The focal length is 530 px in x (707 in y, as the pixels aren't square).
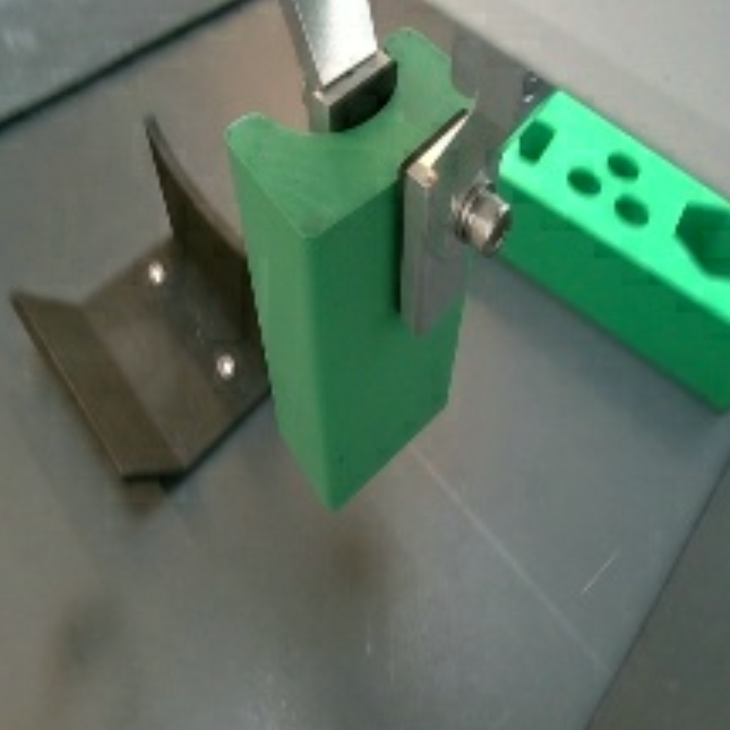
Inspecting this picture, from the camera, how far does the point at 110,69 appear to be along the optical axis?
0.450 meters

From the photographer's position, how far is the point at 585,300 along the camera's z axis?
34.3 cm

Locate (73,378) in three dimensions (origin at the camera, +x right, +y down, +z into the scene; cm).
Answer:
(-15.3, 0.5, 27.6)

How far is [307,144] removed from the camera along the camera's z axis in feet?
0.446

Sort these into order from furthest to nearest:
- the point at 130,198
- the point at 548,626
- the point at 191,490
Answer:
1. the point at 130,198
2. the point at 191,490
3. the point at 548,626

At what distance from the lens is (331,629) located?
0.848 ft

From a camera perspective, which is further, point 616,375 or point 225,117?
point 225,117

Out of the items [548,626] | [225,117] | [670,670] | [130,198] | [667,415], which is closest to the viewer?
[670,670]

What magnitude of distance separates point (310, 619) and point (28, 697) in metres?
0.130

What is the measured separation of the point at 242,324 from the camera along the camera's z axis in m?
0.328

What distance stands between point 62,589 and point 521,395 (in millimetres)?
263

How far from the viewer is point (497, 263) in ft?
1.214

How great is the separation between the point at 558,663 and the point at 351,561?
10.8cm

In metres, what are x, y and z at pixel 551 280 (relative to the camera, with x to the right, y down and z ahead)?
(0.125, -0.043, 0.353)

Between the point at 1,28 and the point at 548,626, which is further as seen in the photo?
the point at 1,28

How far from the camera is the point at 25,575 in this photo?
0.868 ft

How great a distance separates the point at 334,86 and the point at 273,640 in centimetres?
19.8

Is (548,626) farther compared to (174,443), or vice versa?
(174,443)

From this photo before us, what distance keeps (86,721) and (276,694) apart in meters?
0.085

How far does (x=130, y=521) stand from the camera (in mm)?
279

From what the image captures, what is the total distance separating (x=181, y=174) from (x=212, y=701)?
0.703 ft

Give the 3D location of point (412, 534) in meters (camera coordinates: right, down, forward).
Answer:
(0.025, 0.068, 0.281)

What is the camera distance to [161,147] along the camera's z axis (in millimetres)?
311
